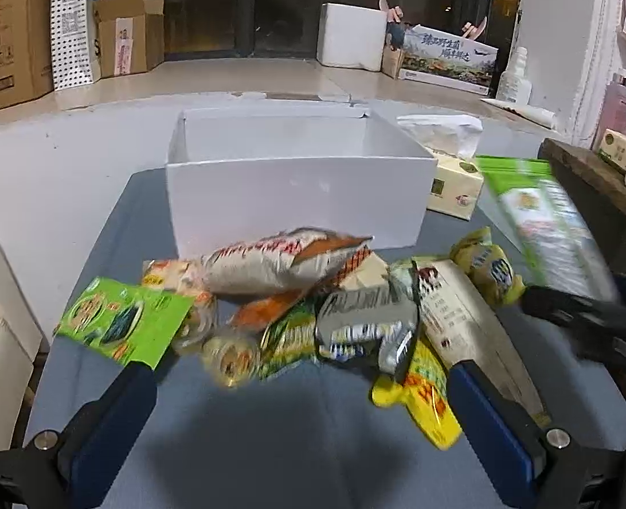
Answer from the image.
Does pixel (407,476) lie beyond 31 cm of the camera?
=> Nope
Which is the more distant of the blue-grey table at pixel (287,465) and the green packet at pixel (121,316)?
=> The green packet
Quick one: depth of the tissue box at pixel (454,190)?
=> 48.1 cm
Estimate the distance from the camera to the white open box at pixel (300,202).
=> 35.5 cm
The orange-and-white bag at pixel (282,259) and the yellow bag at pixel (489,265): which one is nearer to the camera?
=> The orange-and-white bag
